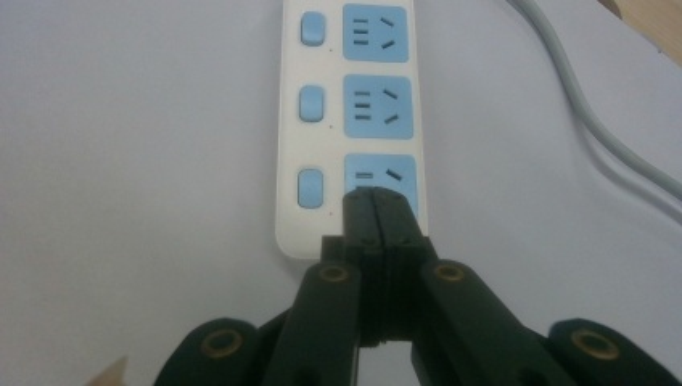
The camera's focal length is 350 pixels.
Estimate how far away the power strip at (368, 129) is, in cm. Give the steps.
Real span ≈ 7.0 cm
Edges: (279, 129), (420, 129)
Span in the image = 420 − 279 = 141 px
Depth = focal length × real span / span in the image = 350 × 7.0 / 141 = 17.4 cm
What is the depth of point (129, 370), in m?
0.164
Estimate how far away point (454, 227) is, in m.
0.195
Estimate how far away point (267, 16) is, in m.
0.213
